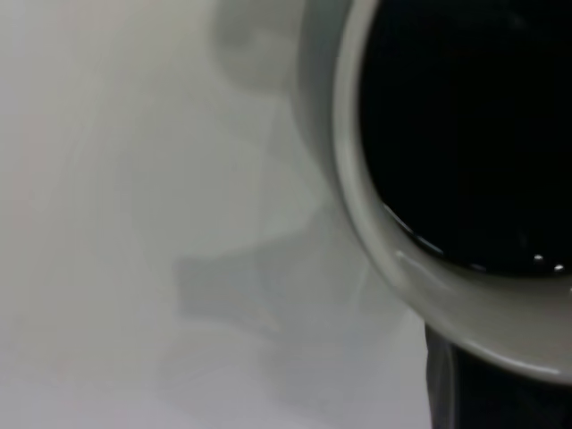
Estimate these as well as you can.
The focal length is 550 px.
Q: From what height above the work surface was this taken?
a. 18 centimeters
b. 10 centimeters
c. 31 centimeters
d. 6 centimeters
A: a
